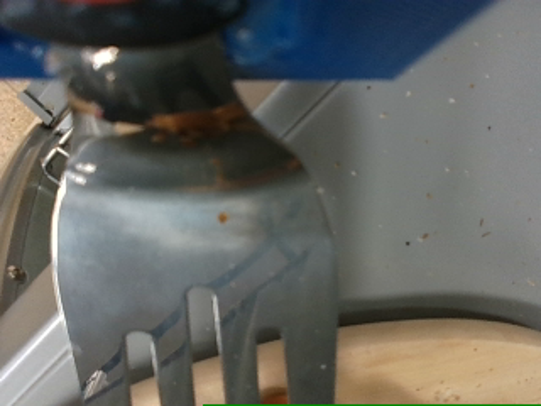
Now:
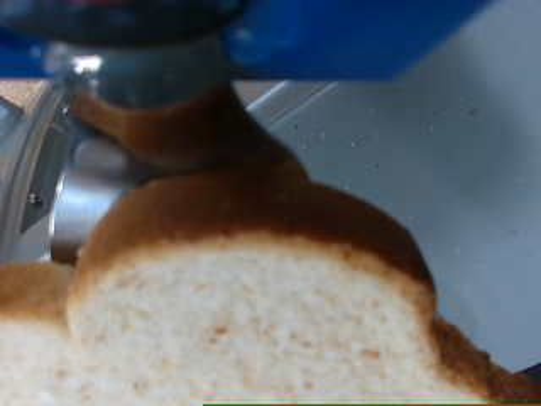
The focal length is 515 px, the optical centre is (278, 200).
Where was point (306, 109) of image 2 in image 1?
[368, 86]
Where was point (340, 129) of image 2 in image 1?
[417, 109]
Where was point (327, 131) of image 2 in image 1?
[398, 114]
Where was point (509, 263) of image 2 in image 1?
out of view
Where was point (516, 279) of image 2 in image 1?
out of view
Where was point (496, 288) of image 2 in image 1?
out of view
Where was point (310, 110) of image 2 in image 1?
[373, 88]
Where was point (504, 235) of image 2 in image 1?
out of view
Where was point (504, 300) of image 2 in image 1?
out of view
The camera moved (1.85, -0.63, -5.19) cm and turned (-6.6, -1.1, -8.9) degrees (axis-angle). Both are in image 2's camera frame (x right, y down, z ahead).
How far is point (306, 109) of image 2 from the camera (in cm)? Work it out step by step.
Match in image 1: (368, 86)
Lens distortion: small
With the camera's turn undone = (368, 86) rotated by (6.6, 1.1, 8.9) degrees = (403, 38)
Parallax in x = 403 − 306 = 97 px
Pixels from centre = 403 − 278 = 125 px
Depth = (focal length × move right − pixels from centre × move ahead) / parallax = (515 × 1.85 − 125 × (-5.19)) / 97 = (952.75 − (-648.75)) / 97 = 1601.5 / 97 = 16.5 cm
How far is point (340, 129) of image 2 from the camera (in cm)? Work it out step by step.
Match in image 1: (417, 109)
Lens distortion: small
With the camera's turn undone = (417, 109) rotated by (6.6, 1.1, 8.9) degrees = (449, 70)
Parallax in x = 449 − 340 = 109 px
Pixels from centre = 449 − 278 = 171 px
Depth = (focal length × move right − pixels from centre × move ahead) / parallax = (515 × 1.85 − 171 × (-5.19)) / 109 = (952.75 − (-887.49)) / 109 = 1840.24 / 109 = 16.9 cm
